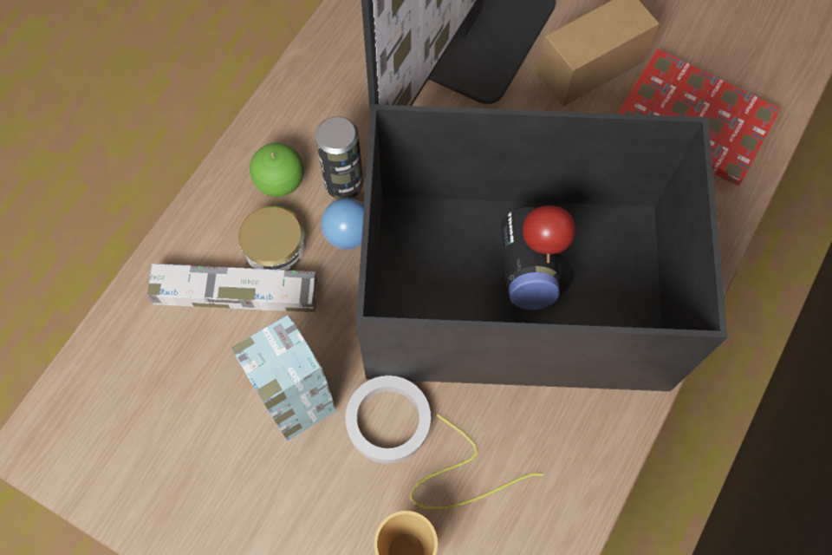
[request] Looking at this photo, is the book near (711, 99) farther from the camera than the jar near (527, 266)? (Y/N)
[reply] Y
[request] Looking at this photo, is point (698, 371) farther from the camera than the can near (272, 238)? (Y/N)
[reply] Y
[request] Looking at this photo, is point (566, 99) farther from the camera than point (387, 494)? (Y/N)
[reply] Y
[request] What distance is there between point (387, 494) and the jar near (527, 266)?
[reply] It's about 31.8 centimetres.
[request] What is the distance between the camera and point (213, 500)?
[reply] It's about 108.4 centimetres away.
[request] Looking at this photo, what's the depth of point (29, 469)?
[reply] It's about 109.6 centimetres away.
